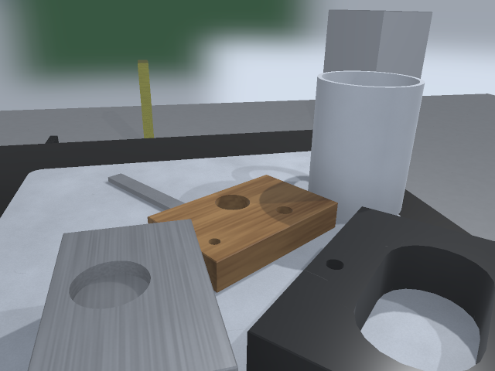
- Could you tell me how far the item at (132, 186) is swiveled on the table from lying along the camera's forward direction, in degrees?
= 48
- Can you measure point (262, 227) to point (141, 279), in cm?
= 9.0
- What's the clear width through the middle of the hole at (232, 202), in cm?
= 2.4
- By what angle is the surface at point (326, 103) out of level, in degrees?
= 90
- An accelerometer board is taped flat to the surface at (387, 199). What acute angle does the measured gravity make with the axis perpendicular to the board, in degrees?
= 90
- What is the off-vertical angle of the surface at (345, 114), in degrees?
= 0
